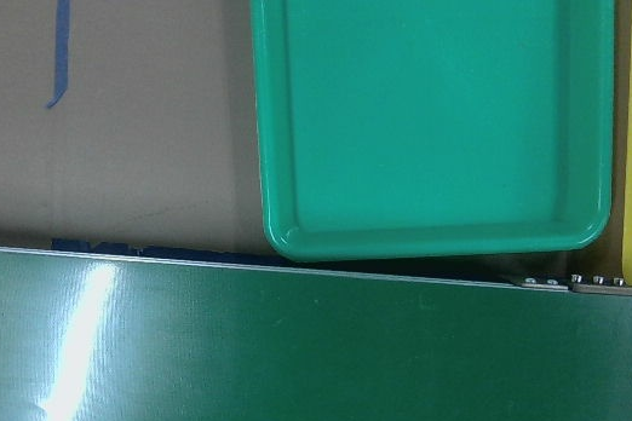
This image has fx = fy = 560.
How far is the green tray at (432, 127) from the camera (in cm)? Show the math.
Real size ≈ 25.0 cm
Opposite edges: (259, 130), (612, 130)
Apparent size = 612 - 259 = 353 px
Depth = focal length × real size / apparent size = 560 × 25.0 / 353 = 39.7 cm
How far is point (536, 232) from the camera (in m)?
0.417
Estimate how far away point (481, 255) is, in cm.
43.6
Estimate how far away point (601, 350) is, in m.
0.379
